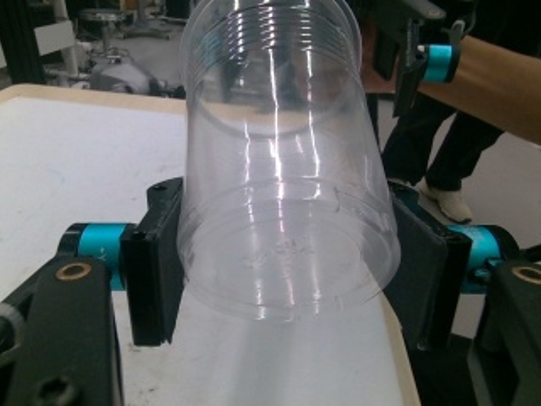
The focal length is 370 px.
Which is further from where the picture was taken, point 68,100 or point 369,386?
point 68,100

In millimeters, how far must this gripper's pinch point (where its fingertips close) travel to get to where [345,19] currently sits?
71

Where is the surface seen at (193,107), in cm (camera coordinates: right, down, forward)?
(-2.4, -2.9, 11.1)

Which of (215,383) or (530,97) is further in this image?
(530,97)

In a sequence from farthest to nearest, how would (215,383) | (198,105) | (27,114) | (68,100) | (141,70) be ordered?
(141,70) > (68,100) > (27,114) > (215,383) > (198,105)

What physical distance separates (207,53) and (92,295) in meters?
0.083

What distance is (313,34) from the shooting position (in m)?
0.109

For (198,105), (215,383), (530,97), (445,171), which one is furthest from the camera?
(445,171)

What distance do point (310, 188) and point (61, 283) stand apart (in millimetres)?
54

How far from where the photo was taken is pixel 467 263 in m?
0.080

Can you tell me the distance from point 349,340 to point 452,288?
183 mm

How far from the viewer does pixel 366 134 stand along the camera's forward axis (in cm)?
9.8

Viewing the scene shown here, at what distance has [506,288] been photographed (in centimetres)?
6.9

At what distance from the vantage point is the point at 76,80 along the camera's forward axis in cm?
226.5

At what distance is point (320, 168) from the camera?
3.44 inches

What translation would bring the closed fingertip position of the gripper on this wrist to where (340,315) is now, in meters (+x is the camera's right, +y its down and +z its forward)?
(0.048, 0.073, 0.153)

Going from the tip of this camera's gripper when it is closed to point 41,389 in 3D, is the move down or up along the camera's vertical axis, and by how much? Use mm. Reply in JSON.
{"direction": "down", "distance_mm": 17}

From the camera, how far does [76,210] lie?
1.076 ft

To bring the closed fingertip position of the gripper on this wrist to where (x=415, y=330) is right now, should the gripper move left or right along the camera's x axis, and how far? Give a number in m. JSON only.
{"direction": "right", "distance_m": 0.033}

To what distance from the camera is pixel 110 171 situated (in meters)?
0.391

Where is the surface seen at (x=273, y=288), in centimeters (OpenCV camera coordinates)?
(0.0, 2.2, 9.5)

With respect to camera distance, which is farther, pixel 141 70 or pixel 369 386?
pixel 141 70

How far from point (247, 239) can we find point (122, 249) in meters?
0.028

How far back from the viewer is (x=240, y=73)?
0.330ft

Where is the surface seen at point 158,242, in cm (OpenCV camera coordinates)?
(-2.5, 0.9, 8.0)

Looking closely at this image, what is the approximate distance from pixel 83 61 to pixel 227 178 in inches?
120.14

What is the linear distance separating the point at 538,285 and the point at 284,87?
0.069m
